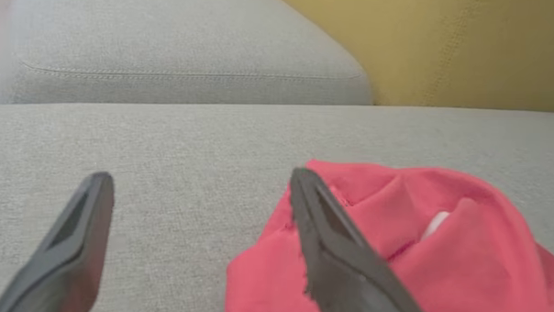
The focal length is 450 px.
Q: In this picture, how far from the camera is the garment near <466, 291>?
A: 17.2 cm
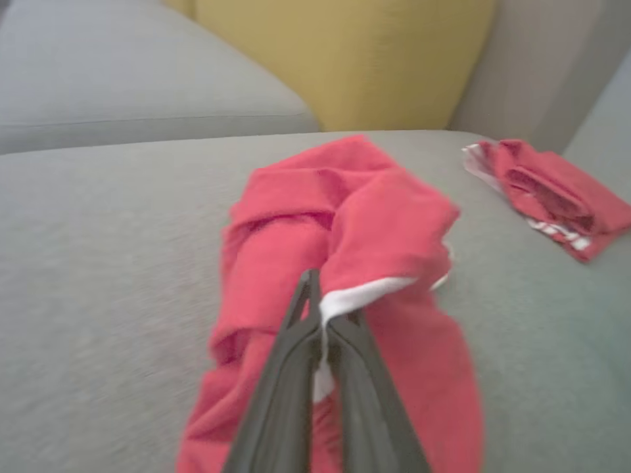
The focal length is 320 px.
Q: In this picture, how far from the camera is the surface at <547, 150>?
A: 76.2 cm
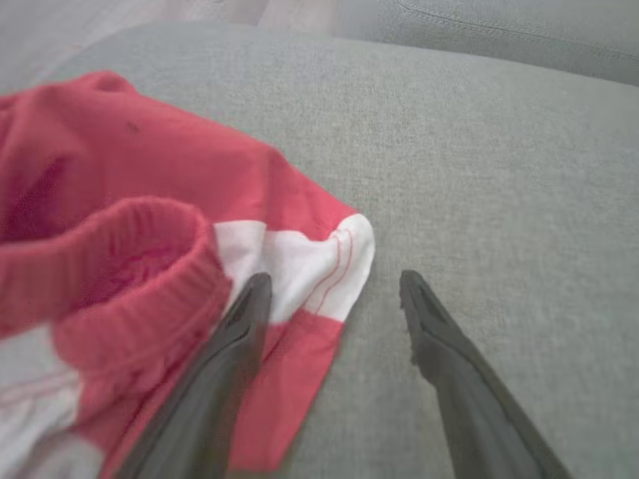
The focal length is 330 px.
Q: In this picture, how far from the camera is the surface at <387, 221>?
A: 13.7 cm
